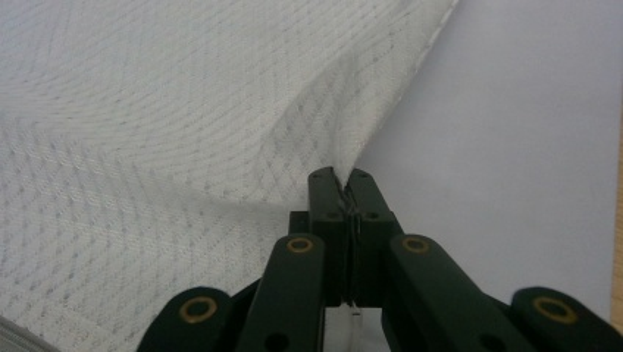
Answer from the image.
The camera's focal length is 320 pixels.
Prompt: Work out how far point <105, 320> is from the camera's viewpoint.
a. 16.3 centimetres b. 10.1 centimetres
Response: b

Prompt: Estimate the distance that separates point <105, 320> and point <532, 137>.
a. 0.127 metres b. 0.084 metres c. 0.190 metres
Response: c

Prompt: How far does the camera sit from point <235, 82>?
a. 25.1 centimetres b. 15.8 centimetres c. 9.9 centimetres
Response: b

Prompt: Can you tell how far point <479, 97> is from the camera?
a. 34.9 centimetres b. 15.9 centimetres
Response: b

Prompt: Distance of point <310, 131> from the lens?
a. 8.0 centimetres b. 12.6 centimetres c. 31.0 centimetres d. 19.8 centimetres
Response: b

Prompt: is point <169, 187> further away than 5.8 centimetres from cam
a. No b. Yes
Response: b

